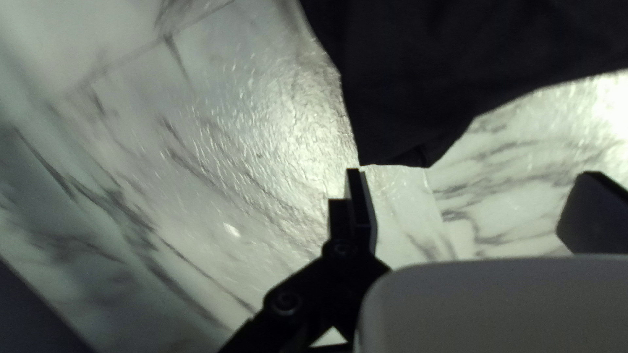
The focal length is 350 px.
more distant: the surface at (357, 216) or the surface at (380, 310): the surface at (357, 216)
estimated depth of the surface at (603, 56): 18.0cm
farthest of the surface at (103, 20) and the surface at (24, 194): the surface at (24, 194)
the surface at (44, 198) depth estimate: 33.5cm
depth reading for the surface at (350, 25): 19.8cm
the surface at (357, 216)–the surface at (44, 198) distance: 35.1cm
